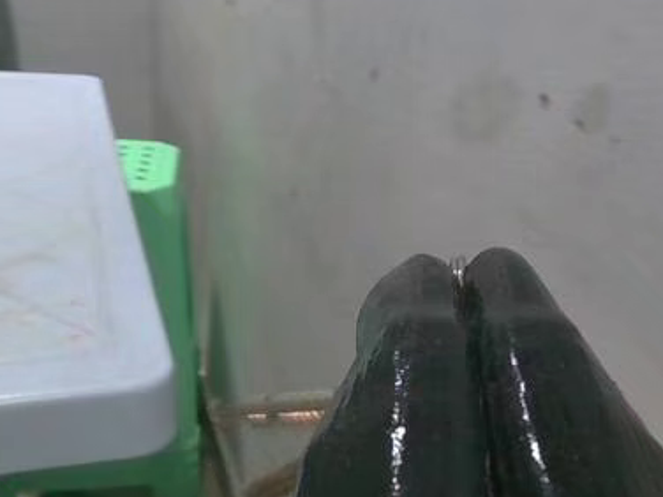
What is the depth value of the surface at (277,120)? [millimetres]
~883 millimetres
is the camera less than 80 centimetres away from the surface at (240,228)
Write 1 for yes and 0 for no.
0
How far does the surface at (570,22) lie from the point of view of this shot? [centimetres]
~35.5 centimetres
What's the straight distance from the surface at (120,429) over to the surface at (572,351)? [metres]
~0.345 metres
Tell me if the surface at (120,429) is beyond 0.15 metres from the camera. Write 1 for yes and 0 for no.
1
